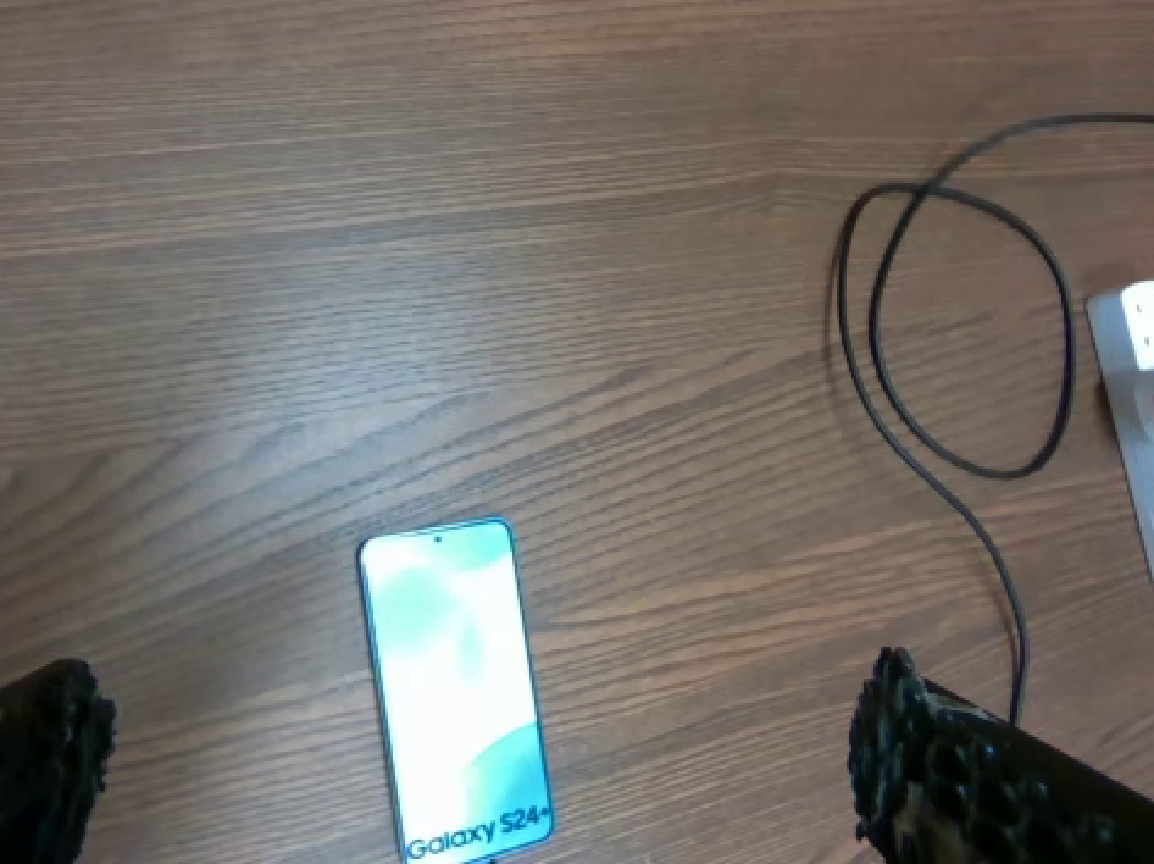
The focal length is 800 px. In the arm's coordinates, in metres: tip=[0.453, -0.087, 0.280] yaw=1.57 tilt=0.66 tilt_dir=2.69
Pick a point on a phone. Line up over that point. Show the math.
Phone: at (437, 572)
Going straight down, the gripper lands at: (288, 571)
Offset right in the image: about 0.069 m
Offset up in the image: about -0.001 m
Image right, in the arm's axes = (cos(yaw), sin(yaw)) = (cos(1.57), sin(1.57)) = (0.001, 1.000)
Image up, in the arm's axes = (-sin(yaw), cos(yaw)) = (-1.000, 0.001)
Move = offset right * image right + offset up * image up = 0.069 * (0.001, 1.000) + (-0.001) * (-1.000, 0.001) = (0.001, 0.069) m
Target = tip + move = (0.453, -0.087) + (0.001, 0.069) = (0.454, -0.018) m
Length of the move = sqrt(0.001^2 + 0.069^2) = 0.069 m
Lined up before moving (within 0.02 m)? 0.069 >= 0.02, so no
